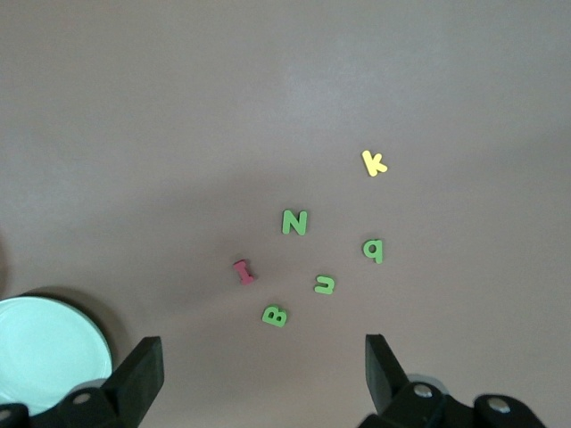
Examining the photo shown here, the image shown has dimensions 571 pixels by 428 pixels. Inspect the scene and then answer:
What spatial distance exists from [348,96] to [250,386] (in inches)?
16.65

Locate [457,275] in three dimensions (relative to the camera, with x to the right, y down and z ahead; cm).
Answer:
(23.2, 8.2, 46.8)

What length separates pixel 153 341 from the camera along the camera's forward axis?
0.472ft

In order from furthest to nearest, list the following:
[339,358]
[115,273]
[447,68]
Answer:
[339,358] → [115,273] → [447,68]

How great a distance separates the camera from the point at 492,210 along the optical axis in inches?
17.67

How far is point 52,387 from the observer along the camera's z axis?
0.491 m

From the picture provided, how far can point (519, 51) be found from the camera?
0.407 meters

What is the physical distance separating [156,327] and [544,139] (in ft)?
1.862

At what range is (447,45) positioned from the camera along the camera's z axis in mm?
405

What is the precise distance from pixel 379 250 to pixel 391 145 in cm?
13.4

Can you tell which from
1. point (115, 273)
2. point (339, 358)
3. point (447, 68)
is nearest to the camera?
point (447, 68)

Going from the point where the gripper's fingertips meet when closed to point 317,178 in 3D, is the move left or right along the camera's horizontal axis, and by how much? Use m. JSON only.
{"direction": "right", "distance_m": 0.049}

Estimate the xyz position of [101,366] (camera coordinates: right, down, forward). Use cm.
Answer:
(-26.0, 21.1, 47.8)

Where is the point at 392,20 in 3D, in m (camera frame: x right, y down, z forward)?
(0.122, -0.227, 0.399)

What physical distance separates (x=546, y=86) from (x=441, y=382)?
42.3 cm

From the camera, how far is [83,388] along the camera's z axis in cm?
10.7

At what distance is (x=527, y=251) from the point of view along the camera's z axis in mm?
461

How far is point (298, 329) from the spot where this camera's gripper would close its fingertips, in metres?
0.335

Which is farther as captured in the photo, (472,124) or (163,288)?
(163,288)

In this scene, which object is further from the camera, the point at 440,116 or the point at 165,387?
the point at 165,387

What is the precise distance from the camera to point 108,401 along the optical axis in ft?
0.344

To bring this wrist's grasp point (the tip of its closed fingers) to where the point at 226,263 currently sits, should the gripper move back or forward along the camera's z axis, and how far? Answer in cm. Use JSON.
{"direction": "forward", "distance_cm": 29.7}

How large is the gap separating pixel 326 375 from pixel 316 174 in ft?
0.961

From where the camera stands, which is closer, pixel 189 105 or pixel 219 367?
pixel 189 105

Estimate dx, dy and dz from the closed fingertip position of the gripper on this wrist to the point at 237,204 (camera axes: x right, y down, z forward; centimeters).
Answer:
(-5.3, -7.4, 28.0)

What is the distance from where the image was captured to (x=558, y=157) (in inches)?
17.12

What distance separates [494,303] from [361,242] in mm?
211
